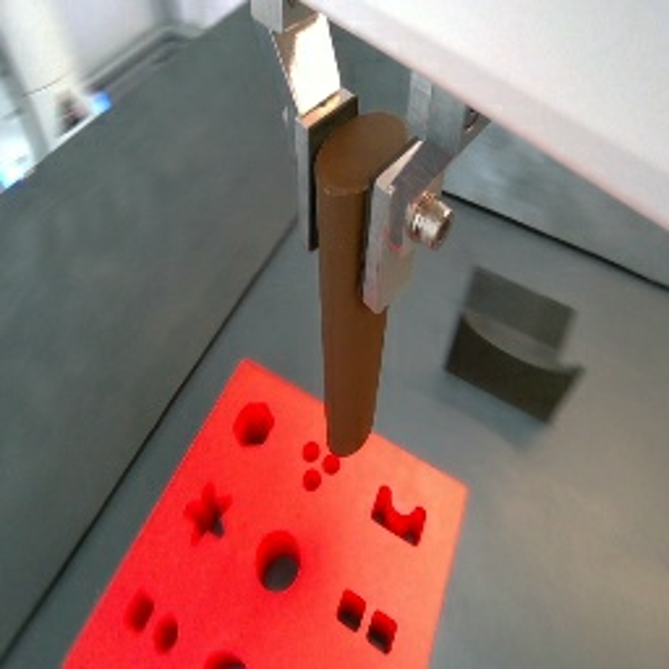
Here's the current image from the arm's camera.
The camera sees pixel x=199, y=599 at a depth of 30.7 centimetres.
Pixel x=356, y=550 sits 32.5 centimetres from the camera.
Comparing pixel x=565, y=24 with pixel x=453, y=385, the object at greater depth is pixel x=453, y=385.
In camera coordinates, pixel x=591, y=116 has a depth of 6.4 centimetres.
